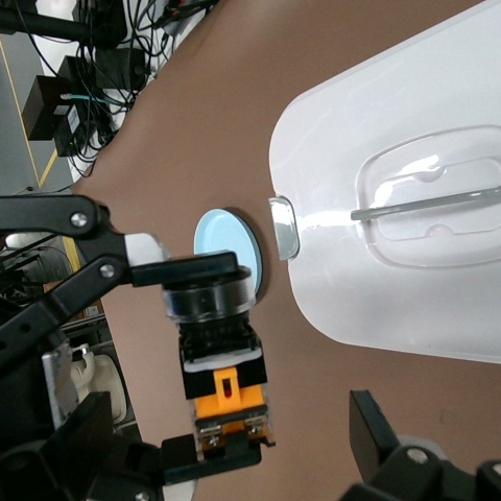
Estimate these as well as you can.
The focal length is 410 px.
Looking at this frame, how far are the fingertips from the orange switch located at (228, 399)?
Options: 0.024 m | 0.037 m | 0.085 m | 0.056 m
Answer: 0.037 m
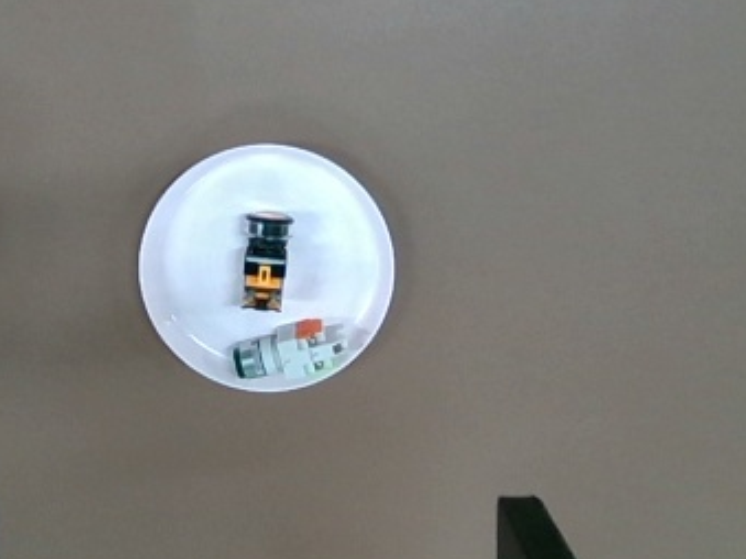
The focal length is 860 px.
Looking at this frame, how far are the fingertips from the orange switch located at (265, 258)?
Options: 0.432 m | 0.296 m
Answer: 0.432 m
